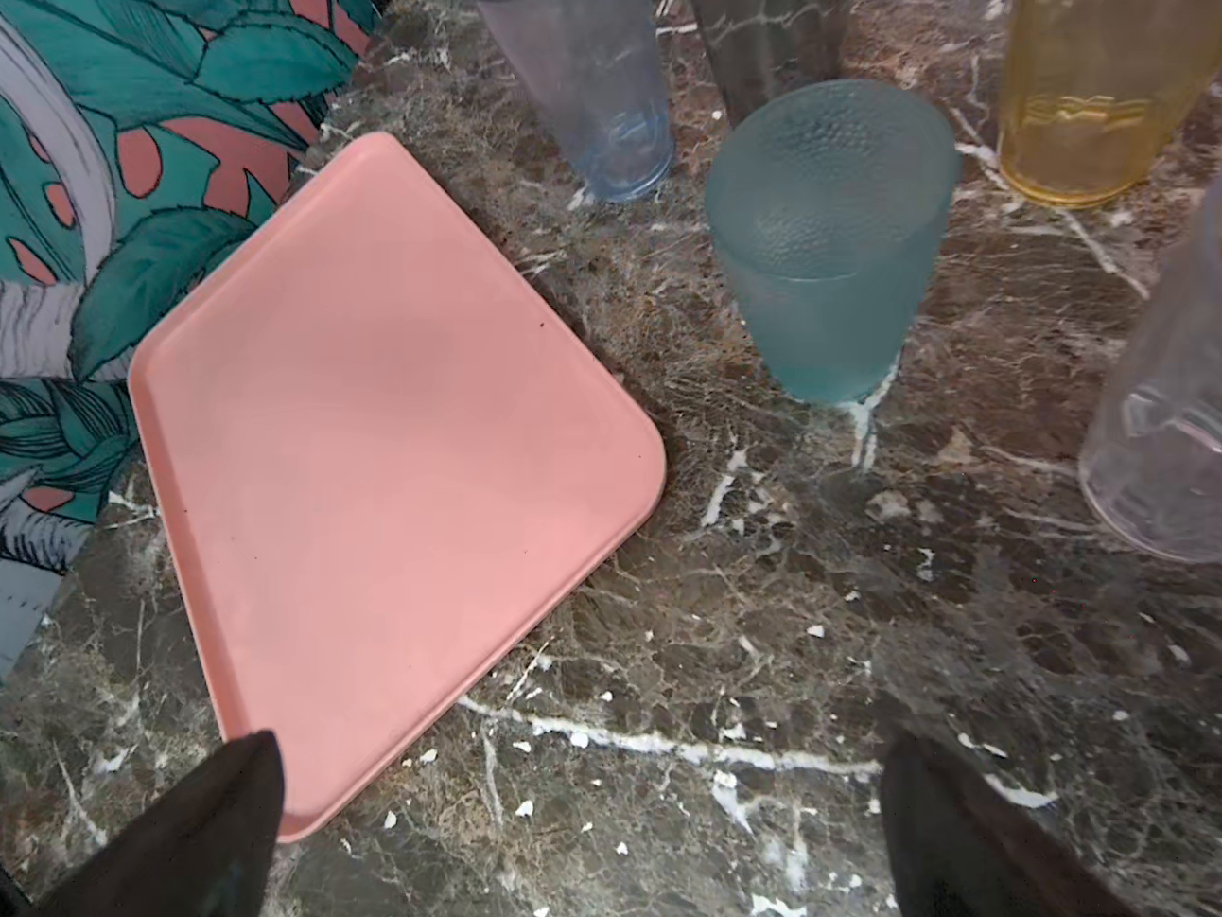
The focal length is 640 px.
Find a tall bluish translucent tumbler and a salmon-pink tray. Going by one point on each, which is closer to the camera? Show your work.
Tall bluish translucent tumbler: pixel (600, 51), depth ~ 30.0 cm
Salmon-pink tray: pixel (405, 458), depth ~ 37.8 cm
Compare the depths: 30.0 < 37.8
Closer: tall bluish translucent tumbler
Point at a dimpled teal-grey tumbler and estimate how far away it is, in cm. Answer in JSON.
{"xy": [833, 174], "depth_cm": 21.5}
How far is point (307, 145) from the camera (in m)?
0.617
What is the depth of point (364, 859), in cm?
29.7
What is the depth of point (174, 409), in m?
0.472
